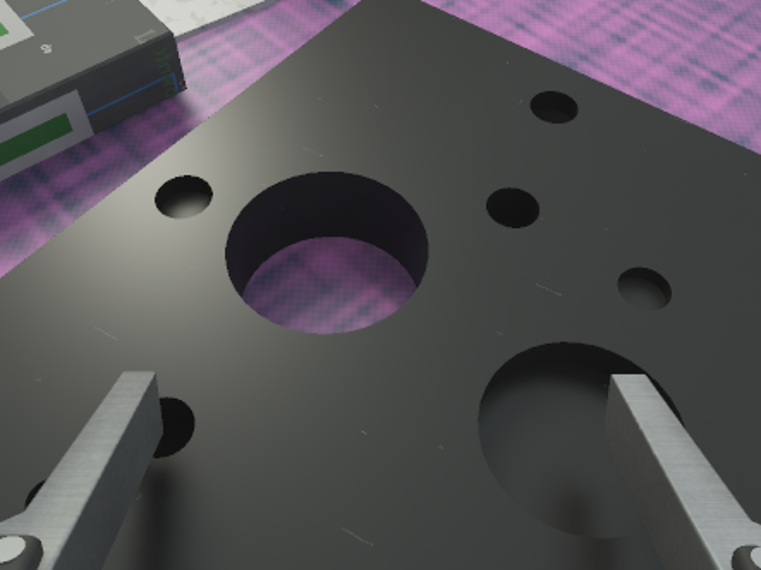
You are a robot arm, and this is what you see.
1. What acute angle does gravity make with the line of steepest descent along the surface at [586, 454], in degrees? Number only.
90
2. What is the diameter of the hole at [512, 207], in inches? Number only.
0.5
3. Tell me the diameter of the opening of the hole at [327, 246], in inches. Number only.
1.9
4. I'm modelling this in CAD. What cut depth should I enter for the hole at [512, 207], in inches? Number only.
0.5
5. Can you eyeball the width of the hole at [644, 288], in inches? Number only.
0.5
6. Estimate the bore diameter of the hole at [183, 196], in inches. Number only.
0.6
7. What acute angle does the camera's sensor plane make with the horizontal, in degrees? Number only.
34
